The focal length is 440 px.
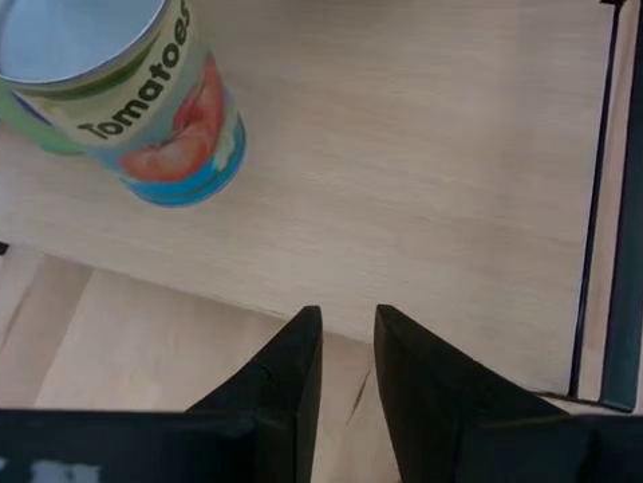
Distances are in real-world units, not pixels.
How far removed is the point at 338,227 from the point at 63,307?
271 millimetres

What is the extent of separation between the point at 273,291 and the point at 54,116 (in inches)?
4.29

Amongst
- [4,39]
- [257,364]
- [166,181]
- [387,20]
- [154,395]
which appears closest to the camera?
[257,364]

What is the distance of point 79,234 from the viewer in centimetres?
21.0

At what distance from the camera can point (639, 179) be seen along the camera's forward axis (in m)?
0.17

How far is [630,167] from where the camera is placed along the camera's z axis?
175 mm

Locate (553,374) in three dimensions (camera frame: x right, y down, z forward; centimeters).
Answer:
(9.5, 5.5, 18.0)

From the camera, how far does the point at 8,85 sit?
12.1 cm

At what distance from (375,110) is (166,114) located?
0.361 feet

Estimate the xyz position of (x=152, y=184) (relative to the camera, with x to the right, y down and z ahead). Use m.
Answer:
(-0.074, -0.025, 0.186)

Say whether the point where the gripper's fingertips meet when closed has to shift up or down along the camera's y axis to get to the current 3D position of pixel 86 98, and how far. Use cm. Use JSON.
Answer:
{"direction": "up", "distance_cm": 6.3}

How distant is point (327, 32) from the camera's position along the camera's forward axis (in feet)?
0.78

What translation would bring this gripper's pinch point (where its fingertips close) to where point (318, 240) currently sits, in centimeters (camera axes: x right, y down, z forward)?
(-0.8, -2.1, 9.3)

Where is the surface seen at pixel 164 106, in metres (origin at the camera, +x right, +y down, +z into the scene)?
(-0.054, -0.046, 0.146)

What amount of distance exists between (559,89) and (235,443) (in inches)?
9.41

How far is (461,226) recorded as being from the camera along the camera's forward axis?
20.1 centimetres

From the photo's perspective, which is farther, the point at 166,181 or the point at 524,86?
the point at 524,86

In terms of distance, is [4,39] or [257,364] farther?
[4,39]

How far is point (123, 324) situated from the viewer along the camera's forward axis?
1.124 ft

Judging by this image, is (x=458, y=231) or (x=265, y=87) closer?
(x=458, y=231)

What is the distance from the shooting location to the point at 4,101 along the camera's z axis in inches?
6.96

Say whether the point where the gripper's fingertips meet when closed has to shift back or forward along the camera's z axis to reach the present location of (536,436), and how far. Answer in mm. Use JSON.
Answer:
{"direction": "back", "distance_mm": 66}

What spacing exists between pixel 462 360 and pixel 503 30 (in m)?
0.22

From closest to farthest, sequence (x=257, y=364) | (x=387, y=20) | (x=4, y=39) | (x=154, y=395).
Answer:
1. (x=257, y=364)
2. (x=4, y=39)
3. (x=387, y=20)
4. (x=154, y=395)

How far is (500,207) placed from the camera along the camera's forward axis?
202 millimetres

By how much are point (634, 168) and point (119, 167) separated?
0.20m

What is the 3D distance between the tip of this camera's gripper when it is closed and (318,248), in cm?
9.4
